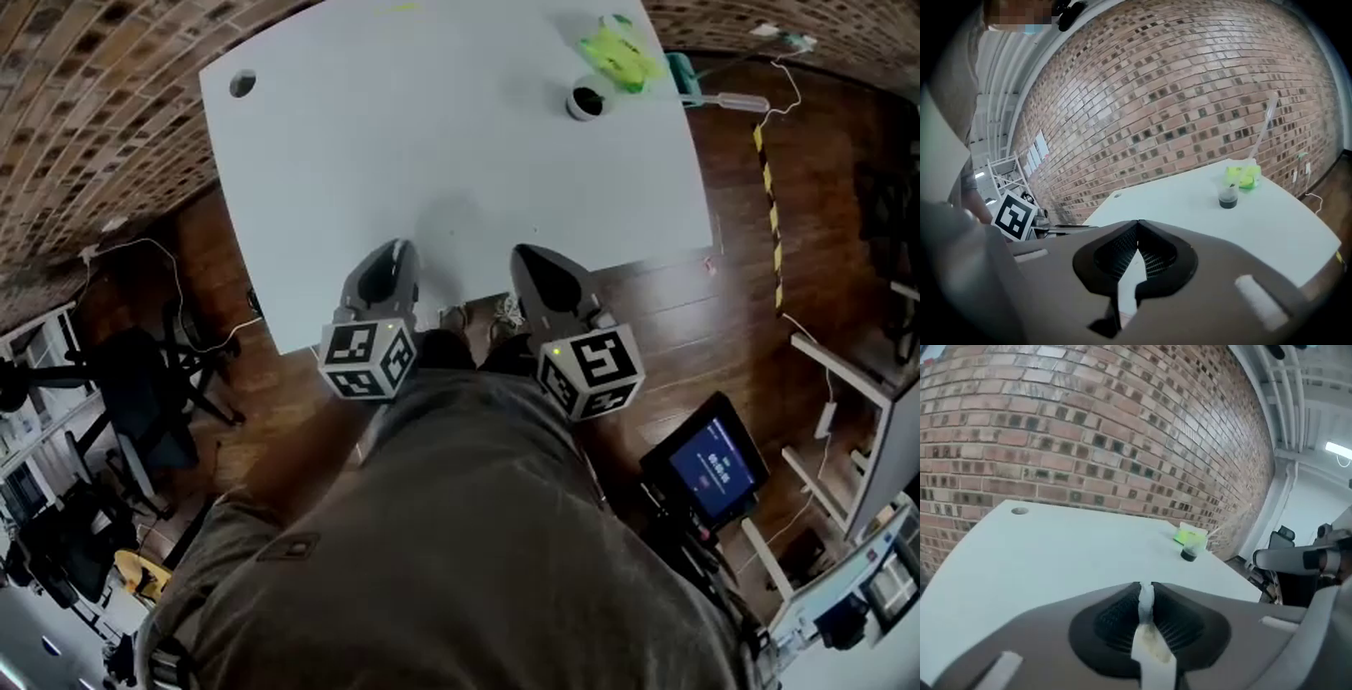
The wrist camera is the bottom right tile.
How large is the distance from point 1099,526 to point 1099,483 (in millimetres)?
189

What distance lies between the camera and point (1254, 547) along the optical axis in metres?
2.02

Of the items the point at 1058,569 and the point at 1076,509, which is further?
the point at 1076,509

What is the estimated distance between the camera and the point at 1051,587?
16.6 centimetres

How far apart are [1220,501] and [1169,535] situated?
0.80 metres

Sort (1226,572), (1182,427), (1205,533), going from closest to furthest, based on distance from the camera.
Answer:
(1226,572)
(1205,533)
(1182,427)

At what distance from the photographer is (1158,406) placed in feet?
1.47

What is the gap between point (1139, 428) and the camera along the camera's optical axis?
1.527ft

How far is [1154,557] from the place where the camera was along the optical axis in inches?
13.13

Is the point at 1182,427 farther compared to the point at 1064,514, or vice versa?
the point at 1182,427

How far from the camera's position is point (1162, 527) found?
596 millimetres

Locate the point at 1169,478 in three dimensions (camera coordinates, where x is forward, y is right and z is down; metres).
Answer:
(0.639, 0.176, -0.210)

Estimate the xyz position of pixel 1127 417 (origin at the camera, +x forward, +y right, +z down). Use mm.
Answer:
(427, -39, -399)

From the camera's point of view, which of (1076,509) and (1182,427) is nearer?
(1076,509)

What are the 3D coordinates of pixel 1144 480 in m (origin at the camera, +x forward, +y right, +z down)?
(0.582, 0.042, -0.179)

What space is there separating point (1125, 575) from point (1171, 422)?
66.3 centimetres

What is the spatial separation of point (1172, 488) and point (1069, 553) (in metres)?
0.60

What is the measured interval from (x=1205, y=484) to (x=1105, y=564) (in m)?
0.84

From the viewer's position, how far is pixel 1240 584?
0.30 metres

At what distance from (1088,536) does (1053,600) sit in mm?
200

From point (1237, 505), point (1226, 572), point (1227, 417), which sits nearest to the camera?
point (1226, 572)

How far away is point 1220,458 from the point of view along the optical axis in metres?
0.76

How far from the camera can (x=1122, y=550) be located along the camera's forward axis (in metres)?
0.33
